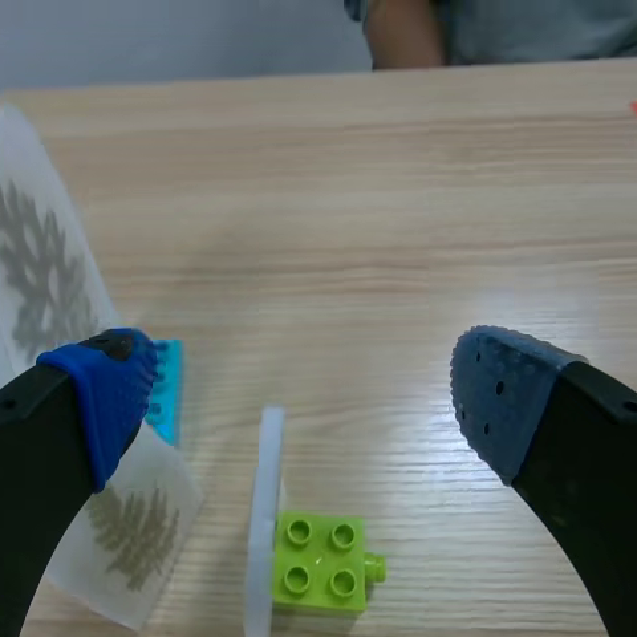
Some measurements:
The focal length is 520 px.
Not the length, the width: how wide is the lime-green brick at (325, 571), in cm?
3.9
